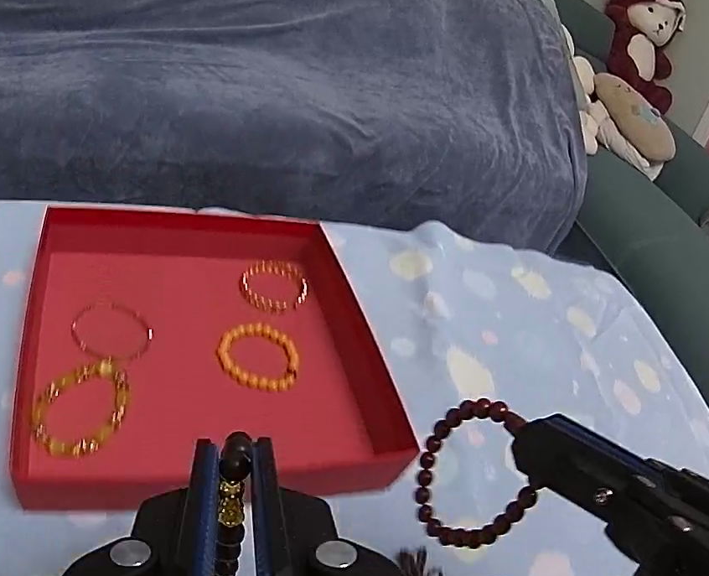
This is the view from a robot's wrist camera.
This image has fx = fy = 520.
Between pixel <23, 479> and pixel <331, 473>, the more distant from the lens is pixel <331, 473>.
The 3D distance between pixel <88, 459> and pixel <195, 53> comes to 939 millimetres.
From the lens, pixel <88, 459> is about 273 millimetres away.
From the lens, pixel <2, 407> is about 271 millimetres away.
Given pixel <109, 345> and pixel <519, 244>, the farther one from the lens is pixel <519, 244>.
